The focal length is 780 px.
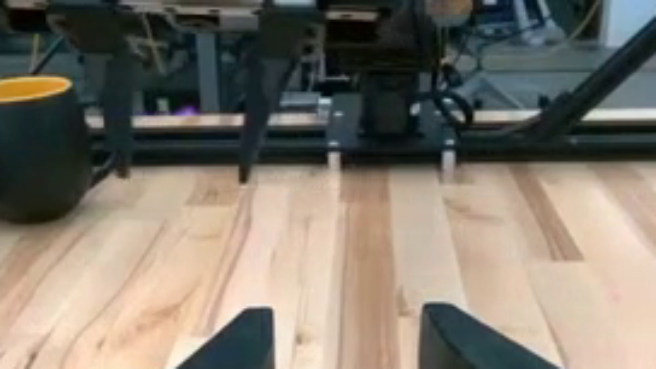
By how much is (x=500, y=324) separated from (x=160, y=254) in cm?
25.0

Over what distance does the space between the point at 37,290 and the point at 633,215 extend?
1.479 ft

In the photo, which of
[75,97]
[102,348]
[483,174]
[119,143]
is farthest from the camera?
[483,174]

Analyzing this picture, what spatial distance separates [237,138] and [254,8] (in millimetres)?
452

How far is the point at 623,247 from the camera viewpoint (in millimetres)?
571

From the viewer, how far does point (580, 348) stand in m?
0.443

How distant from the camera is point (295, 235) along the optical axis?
601 millimetres

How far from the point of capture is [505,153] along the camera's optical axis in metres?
0.762

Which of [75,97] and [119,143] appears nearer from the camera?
[119,143]

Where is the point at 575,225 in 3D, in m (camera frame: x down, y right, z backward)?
(0.032, 0.187, -0.606)

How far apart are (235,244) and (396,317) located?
159 millimetres

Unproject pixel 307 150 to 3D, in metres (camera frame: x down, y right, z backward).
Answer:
(-0.032, -0.021, -0.761)

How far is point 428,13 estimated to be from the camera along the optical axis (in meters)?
0.683

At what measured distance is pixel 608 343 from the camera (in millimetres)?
448

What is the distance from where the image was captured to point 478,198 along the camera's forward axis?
0.665 m

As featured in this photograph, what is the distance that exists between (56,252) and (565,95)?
0.488 m

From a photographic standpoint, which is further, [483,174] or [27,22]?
[483,174]

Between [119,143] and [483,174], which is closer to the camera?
[119,143]

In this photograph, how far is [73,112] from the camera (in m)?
0.633

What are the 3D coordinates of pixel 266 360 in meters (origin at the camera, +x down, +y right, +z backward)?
(0.020, -0.007, -0.087)

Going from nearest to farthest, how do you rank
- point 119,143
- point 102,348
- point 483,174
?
point 119,143
point 102,348
point 483,174

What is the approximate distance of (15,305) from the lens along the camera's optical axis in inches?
19.70

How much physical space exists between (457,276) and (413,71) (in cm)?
26.5
